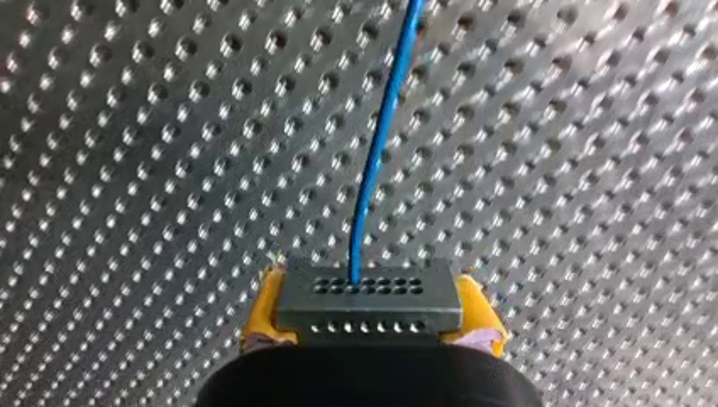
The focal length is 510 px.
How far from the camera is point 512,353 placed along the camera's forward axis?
0.327 meters

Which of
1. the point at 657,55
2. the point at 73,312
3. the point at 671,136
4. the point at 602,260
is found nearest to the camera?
the point at 657,55

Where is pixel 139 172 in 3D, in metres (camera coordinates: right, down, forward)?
(-0.113, -0.023, 0.262)

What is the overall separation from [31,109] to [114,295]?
0.123 m

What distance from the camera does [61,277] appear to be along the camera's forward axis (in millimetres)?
308

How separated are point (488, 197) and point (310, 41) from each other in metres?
0.116

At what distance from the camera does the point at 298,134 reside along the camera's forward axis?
0.245m

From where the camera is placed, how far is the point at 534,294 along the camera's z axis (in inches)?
11.68

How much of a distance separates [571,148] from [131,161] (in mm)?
216

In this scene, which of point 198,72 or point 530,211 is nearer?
point 198,72

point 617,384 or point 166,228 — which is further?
point 617,384

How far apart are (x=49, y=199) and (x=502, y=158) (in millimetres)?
238

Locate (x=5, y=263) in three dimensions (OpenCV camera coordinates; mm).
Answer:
(-212, 27, 304)

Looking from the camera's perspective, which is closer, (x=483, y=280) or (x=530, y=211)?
(x=530, y=211)

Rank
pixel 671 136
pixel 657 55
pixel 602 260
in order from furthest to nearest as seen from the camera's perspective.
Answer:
pixel 602 260
pixel 671 136
pixel 657 55

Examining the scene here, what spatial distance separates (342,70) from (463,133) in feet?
0.207

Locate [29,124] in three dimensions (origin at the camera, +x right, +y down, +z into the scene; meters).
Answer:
(-0.162, -0.045, 0.249)

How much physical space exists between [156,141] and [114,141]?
0.022m

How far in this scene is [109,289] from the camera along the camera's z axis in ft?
1.025

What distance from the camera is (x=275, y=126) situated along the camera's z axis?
0.797 ft

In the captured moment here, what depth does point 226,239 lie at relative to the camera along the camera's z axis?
285 millimetres

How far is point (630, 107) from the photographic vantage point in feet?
0.749

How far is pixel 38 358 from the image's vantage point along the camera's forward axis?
1.167ft
